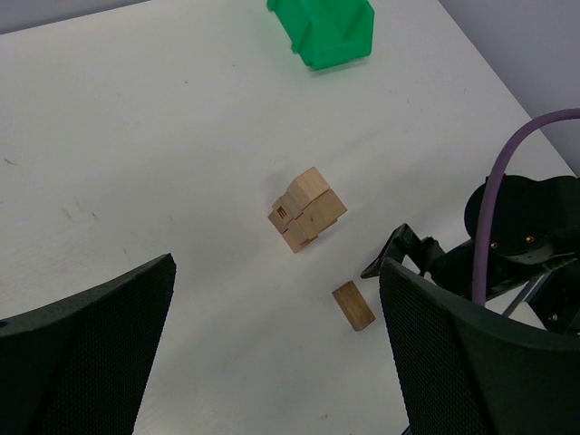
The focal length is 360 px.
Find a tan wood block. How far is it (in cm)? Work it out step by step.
Position in the image: (347, 294)
Endpoints: (342, 286), (366, 326)
Apparent size = sqrt((366 - 342)^2 + (326 - 286)^2) = 47 px
Physical size: about 6.0 cm
Distance from the camera = focal length * physical size / apparent size = 360 * 6.0 / 47 = 46.0 cm
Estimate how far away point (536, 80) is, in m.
0.730
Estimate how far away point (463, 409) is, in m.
0.075
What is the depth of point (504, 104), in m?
0.716
